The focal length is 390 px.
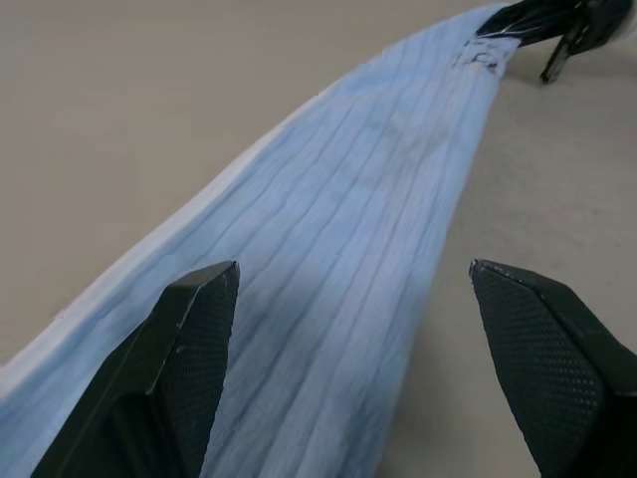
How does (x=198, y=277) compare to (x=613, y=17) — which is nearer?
(x=198, y=277)

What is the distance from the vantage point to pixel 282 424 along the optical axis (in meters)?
0.103

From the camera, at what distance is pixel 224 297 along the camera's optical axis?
90 millimetres

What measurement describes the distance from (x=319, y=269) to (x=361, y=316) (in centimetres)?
2.3

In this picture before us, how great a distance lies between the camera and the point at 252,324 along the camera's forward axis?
12.4 centimetres

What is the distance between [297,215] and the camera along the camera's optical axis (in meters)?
0.158

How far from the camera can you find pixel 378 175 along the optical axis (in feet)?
0.605

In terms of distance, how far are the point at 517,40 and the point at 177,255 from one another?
0.279 m

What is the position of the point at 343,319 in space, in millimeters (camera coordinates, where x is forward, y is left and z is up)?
(127, -8, -25)

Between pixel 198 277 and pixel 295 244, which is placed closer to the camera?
pixel 198 277

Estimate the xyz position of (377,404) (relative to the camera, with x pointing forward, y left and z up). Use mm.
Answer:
(112, -17, -47)

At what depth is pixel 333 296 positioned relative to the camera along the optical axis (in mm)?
133

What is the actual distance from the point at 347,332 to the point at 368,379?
0.052 ft

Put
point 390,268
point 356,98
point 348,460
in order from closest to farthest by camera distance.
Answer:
point 348,460, point 390,268, point 356,98

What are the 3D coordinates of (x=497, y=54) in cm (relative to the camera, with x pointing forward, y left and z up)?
(26.5, -12.2, 12.7)

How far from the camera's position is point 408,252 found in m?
0.153

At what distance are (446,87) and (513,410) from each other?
20.9 centimetres

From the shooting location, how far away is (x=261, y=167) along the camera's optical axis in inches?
7.19

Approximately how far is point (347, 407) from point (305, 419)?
1.2cm

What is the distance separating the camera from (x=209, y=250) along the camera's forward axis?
0.465 ft

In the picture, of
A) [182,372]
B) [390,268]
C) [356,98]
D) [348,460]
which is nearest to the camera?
[182,372]

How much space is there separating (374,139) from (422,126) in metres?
0.033

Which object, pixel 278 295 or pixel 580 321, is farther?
pixel 278 295
